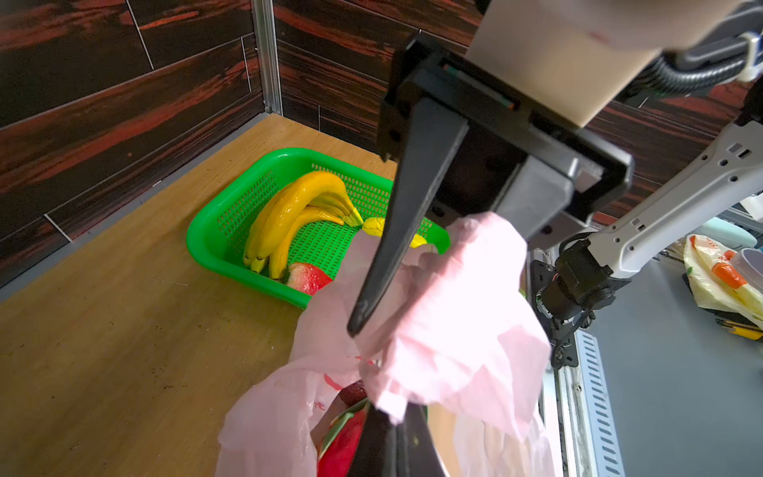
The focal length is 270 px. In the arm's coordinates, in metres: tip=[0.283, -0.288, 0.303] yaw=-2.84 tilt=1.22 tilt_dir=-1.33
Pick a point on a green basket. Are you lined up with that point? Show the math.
Green basket: at (218, 231)
Where the gripper would land if lowered straight down: (391, 397)
Gap right in the picture ~ -0.209 m
Gap up in the picture ~ 0.242 m
Picture right, in the arm's axes = (cos(yaw), sin(yaw)) = (cos(-2.84), sin(-2.84)) = (-0.955, -0.297)
Picture up, in the arm's axes = (-sin(yaw), cos(yaw)) = (0.297, -0.955)
Move = gap right * picture right + gap up * picture up = -0.209 * (-0.955, -0.297) + 0.242 * (0.297, -0.955) = (0.271, -0.169) m
Target = tip + move = (0.283, -0.288) + (0.271, -0.169) = (0.554, -0.457) m
Distance to move = sqrt(0.271**2 + (-0.169)**2) = 0.319 m
Lined up (within 0.02 m)? 0.319 >= 0.02, so no
